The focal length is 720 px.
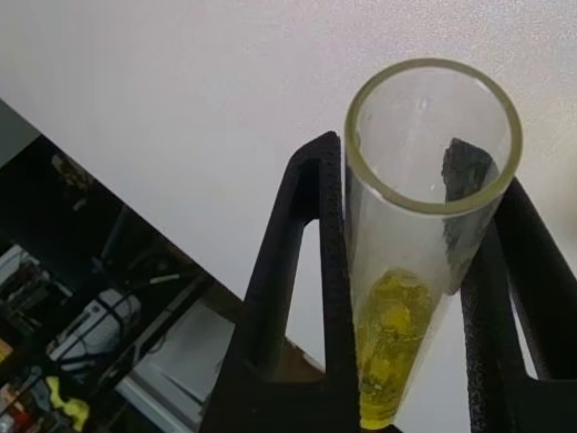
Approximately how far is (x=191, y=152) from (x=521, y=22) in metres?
0.226

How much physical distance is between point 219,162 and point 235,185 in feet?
0.051

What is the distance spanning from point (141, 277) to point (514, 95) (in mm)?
1336

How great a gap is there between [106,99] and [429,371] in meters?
0.234

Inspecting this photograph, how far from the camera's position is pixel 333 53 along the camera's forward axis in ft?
0.828

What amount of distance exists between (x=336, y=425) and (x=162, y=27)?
265mm

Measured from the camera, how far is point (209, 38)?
29.7cm

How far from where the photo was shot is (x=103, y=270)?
4.678 ft

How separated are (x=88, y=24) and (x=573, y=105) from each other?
0.250 meters

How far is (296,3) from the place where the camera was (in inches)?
9.71

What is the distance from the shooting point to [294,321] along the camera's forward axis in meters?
0.459

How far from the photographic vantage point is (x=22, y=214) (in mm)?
1647

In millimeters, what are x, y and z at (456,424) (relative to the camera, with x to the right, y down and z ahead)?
(98, 120, 413)

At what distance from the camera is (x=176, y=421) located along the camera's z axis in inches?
108.92

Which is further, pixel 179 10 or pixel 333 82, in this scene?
pixel 179 10

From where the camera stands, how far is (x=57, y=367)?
202.4 centimetres

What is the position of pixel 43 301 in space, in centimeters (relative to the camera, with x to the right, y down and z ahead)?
(-93.4, 32.5, 283.2)

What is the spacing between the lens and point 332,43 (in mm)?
249

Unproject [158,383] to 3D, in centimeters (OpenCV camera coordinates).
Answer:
(-48.0, 62.6, 275.3)
